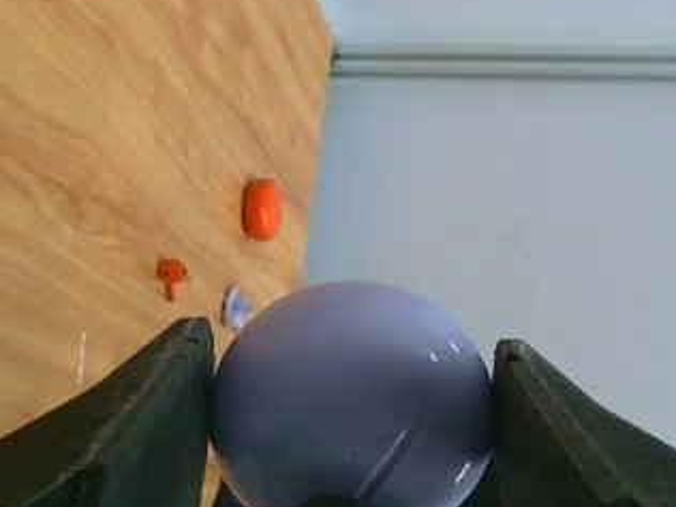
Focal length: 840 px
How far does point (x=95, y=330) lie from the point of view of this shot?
43.4 centimeters
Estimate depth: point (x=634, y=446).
9.4 centimeters
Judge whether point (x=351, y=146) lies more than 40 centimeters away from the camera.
Yes
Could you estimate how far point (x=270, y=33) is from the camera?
68.8 centimeters
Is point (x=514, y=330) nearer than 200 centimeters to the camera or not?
Yes
